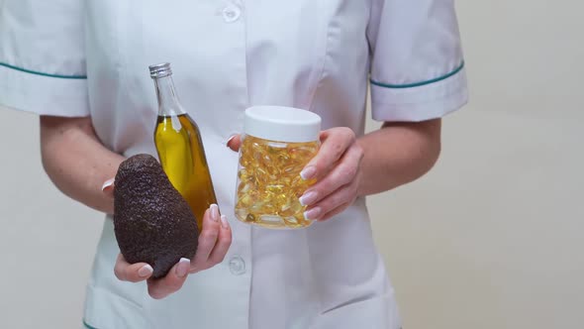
Not the pixel distance, the real one: how far is the point at (305, 24) from the glass bottle at (181, 145)?
[a] 11.9cm [b] 18.6cm [c] 7.6cm
Answer: [b] 18.6cm
Next, the distance between the avocado at (151, 216) and the white jar lid at (282, 124).
[a] 7.1cm [b] 3.6cm [c] 14.1cm
Answer: [c] 14.1cm
Determine the distance from the plastic jar at (275, 165) to the point at (340, 70).
[a] 33.8cm [b] 17.4cm [c] 128.1cm [d] 65.8cm
Answer: [b] 17.4cm
how far is the point at (53, 18) from the point at (140, 220) in real life
[a] 9.1cm [b] 16.1cm [c] 28.5cm
Answer: [c] 28.5cm
The glass bottle at (181, 145) is how far from the camera?
[a] 119.8cm [b] 77.0cm [c] 31.9cm [d] 49.5cm
Answer: [a] 119.8cm
Depth to the plastic jar at (275, 165), please.
[a] 442.7cm [b] 227.8cm [c] 117.2cm
Answer: [c] 117.2cm
How far is the avocado at (151, 216) from me, looking through this camera?
[a] 67.0cm [b] 115.5cm [c] 38.8cm
Answer: [b] 115.5cm
Depth difference? the point at (53, 18) vs. the point at (140, 220).
[a] 17.4cm [b] 121.6cm [c] 63.6cm [d] 33.3cm
Answer: [a] 17.4cm
